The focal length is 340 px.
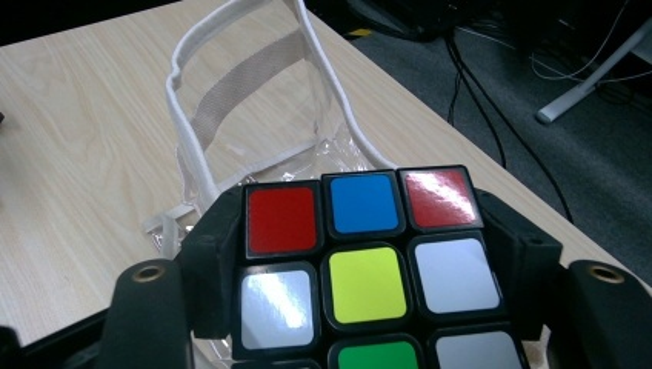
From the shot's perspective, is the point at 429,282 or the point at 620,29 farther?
the point at 620,29

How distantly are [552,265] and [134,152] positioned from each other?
1.178 feet

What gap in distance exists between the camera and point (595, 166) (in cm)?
135.5

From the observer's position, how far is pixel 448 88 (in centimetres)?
146.8

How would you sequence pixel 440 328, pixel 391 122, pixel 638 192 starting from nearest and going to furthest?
pixel 440 328 < pixel 391 122 < pixel 638 192

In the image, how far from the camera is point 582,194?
4.157 feet

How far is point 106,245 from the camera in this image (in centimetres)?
28.2

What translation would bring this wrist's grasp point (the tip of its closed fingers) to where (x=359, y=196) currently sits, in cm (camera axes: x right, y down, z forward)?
(0.0, -0.4, -2.7)

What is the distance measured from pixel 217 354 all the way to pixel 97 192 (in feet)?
0.61

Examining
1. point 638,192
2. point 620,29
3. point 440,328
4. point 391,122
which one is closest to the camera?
point 440,328

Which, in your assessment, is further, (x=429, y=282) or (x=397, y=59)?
(x=397, y=59)

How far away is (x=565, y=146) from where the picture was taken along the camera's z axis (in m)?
1.39

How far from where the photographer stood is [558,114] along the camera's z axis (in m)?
1.45

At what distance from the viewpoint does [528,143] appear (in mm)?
1364

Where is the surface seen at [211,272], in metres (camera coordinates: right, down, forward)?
(-0.023, 0.018, 0.069)

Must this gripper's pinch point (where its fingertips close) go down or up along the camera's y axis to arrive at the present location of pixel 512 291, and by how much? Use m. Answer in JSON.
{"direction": "down", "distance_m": 0.017}

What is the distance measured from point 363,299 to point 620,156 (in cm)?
184.1

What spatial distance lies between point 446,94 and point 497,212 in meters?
1.49

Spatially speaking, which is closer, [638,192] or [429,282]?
[429,282]

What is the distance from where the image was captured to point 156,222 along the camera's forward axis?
0.29 metres

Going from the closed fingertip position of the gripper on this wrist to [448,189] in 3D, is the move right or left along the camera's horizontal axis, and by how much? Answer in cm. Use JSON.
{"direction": "right", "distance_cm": 2.3}

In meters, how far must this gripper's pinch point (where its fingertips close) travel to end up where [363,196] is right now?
0.03

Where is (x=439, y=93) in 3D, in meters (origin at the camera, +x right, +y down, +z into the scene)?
(0.491, -0.394, 1.441)

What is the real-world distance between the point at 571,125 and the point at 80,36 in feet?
5.75

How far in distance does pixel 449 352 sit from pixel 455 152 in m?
0.37

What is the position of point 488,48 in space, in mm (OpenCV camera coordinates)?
(826, -689, 1686)

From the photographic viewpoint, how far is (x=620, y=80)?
161.0cm
